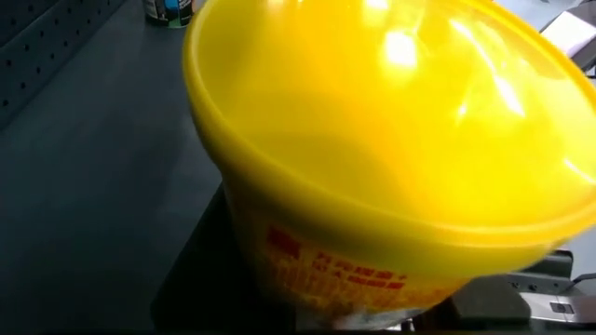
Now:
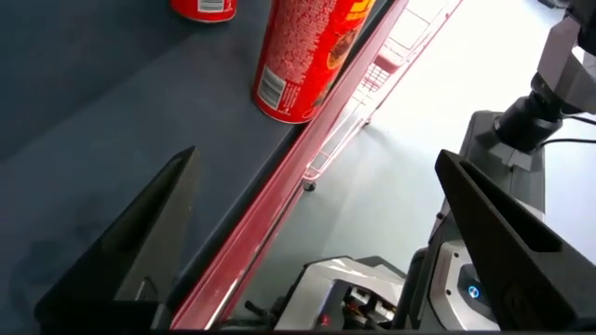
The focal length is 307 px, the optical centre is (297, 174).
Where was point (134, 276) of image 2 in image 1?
on the gripper
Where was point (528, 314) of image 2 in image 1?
on the gripper
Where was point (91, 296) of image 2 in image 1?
on the gripper
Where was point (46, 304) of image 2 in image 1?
on the gripper
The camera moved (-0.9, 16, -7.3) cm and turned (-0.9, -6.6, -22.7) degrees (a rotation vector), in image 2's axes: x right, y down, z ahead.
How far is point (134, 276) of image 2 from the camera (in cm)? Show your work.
Same point in image 1: it moves with the camera, so can't triangulate
Depth by eye ≈ 7.2 cm
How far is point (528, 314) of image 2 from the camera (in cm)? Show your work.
Same point in image 1: it moves with the camera, so can't triangulate
Depth by eye ≈ 7.7 cm
